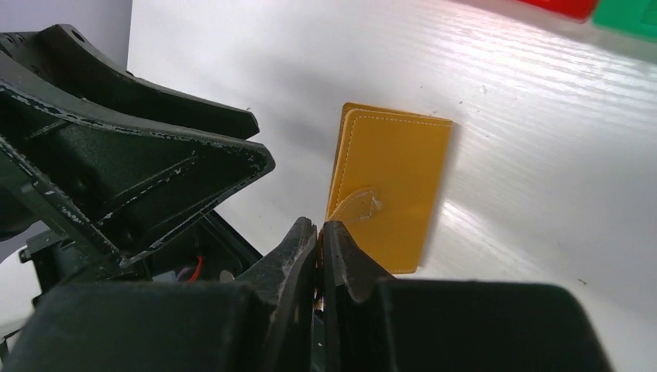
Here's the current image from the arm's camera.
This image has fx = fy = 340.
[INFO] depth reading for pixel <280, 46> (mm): 290
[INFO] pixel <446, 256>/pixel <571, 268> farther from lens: pixel <446, 256>
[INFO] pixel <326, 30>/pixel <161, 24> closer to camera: pixel <326, 30>
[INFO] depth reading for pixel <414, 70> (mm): 219
